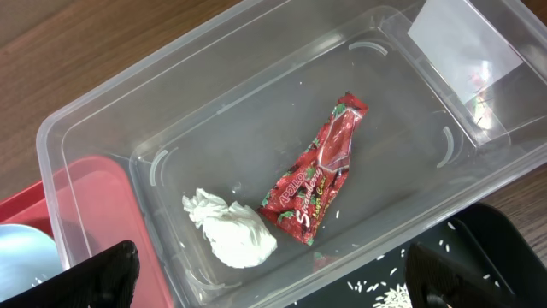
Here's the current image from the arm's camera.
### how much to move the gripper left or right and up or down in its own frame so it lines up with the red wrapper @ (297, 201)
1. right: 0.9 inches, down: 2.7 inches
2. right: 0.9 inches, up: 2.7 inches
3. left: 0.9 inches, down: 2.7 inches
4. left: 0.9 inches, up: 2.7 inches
1

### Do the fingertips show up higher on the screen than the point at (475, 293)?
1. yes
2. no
1

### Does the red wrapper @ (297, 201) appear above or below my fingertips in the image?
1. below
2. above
2

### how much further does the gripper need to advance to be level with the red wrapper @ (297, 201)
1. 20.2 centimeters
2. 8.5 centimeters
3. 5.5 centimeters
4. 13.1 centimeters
4

